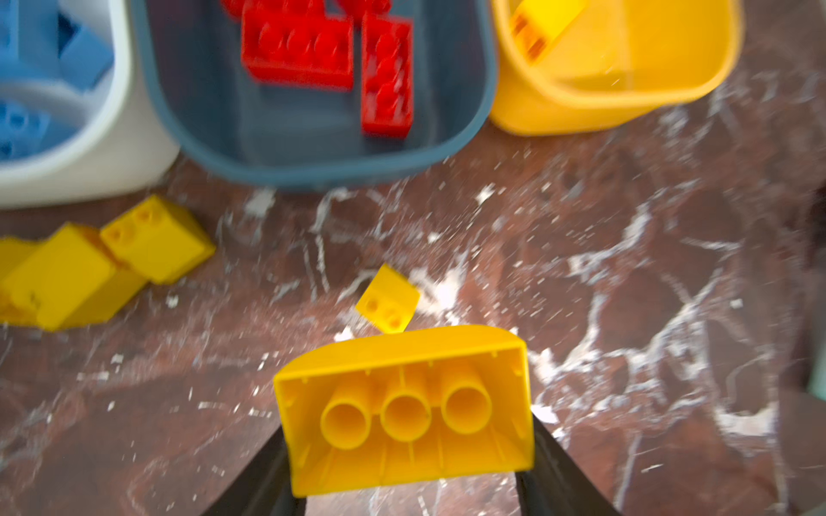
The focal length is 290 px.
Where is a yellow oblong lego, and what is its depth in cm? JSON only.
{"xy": [405, 403], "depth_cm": 7.2}
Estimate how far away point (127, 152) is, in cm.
14.0
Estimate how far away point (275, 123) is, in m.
0.19
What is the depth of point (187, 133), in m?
0.13
